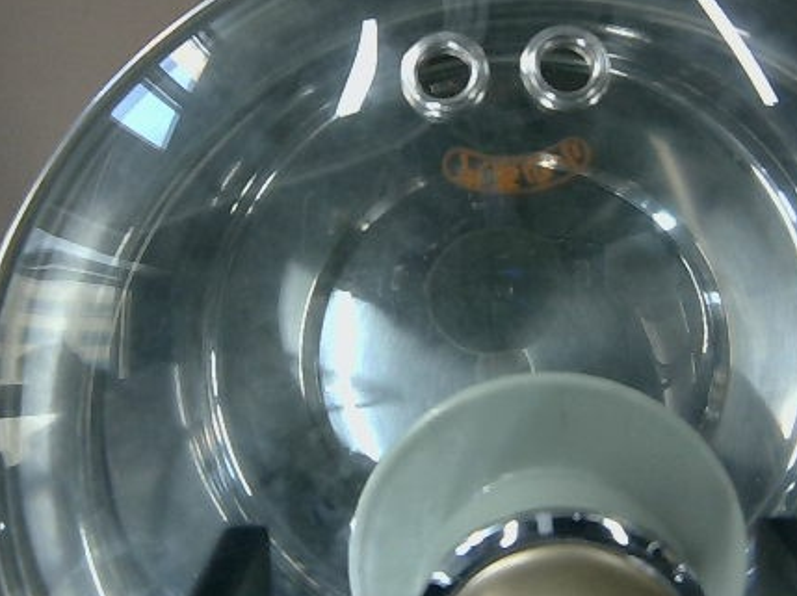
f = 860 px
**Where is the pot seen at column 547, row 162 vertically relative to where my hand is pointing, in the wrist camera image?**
Up: 69 millimeters

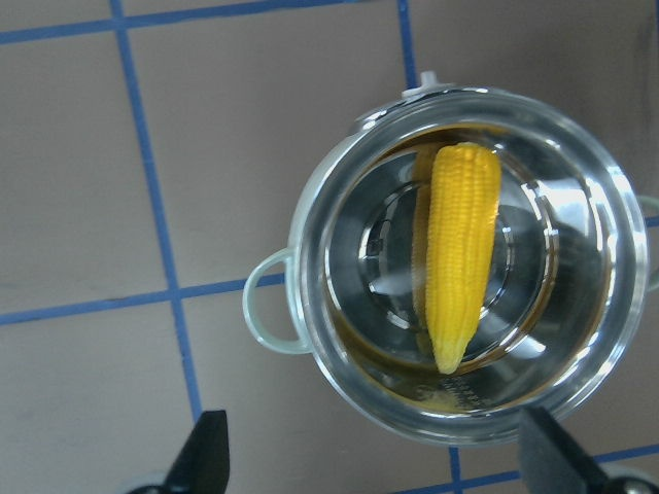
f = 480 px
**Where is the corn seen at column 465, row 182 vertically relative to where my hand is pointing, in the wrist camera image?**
Up: 85 millimeters

